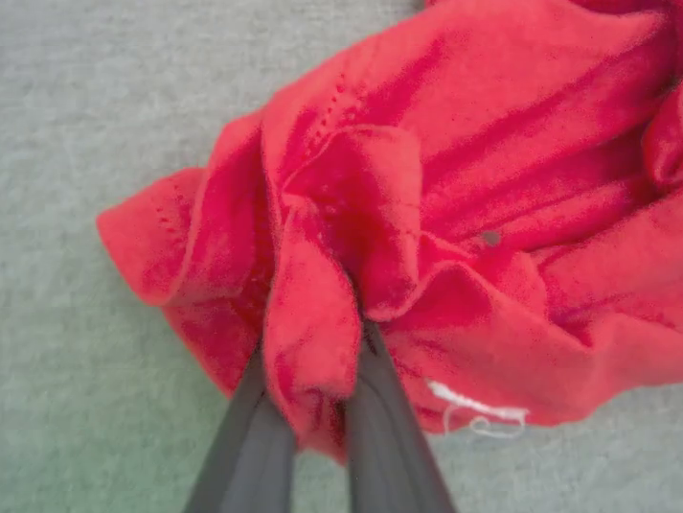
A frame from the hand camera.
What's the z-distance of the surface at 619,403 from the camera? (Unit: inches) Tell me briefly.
5.1 inches from the camera.
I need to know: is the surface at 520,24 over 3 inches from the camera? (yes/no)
Yes
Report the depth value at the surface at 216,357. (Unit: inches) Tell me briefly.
Close to 3.9 inches.
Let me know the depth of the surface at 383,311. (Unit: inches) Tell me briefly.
Approximately 3.6 inches.
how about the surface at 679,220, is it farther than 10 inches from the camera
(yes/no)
No
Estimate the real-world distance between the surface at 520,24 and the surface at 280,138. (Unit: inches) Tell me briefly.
Just about 2.5 inches.
